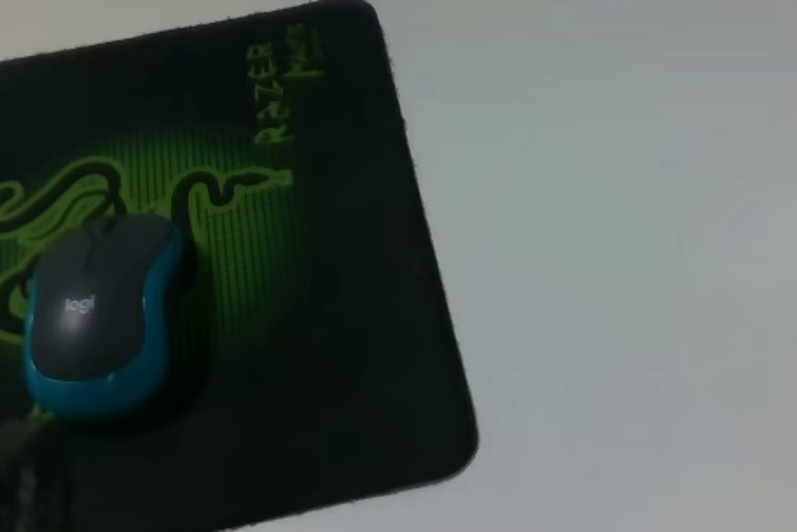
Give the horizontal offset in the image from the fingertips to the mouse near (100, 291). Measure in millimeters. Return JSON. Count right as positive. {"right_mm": -129}
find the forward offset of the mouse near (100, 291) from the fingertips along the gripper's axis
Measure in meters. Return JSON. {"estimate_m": 0.260}
